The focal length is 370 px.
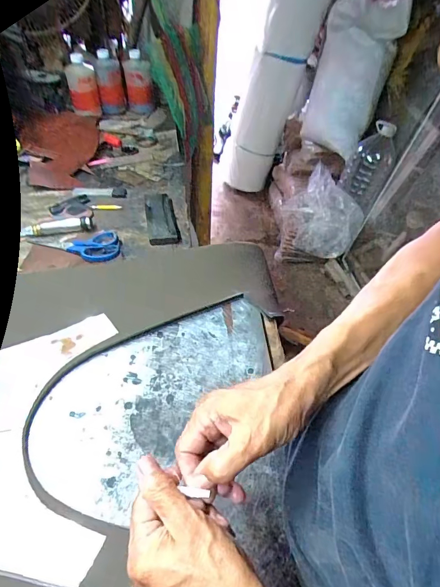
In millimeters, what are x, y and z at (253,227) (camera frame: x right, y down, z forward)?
(192, -373, 2099)

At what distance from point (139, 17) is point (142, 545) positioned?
3.622 ft

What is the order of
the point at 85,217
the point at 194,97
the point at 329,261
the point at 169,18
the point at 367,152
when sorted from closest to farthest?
1. the point at 85,217
2. the point at 169,18
3. the point at 194,97
4. the point at 367,152
5. the point at 329,261

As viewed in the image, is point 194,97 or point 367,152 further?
point 367,152

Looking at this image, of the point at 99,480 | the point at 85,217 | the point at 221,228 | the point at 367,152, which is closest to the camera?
the point at 99,480

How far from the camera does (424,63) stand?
1608 millimetres

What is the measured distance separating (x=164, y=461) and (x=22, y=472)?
0.497ft

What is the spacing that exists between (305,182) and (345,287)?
0.578m

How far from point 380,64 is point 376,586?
1.931 metres

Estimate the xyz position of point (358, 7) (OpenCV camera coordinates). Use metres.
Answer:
(0.596, -1.234, 1.598)

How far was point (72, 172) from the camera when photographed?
2.788 ft

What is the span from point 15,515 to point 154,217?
51.4 cm

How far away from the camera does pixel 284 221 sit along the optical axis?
1873 millimetres

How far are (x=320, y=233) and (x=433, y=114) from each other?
0.609m

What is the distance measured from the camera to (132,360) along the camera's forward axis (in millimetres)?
500

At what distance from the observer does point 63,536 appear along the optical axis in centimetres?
36.4

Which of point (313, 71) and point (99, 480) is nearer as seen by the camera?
point (99, 480)

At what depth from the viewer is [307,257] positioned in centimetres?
185.5

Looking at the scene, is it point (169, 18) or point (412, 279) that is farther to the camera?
point (169, 18)

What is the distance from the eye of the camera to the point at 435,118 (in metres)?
1.455

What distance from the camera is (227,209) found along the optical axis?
88.72 inches

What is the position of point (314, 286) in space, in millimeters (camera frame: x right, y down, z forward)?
(459, -34, 1810)

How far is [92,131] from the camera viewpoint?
936 mm
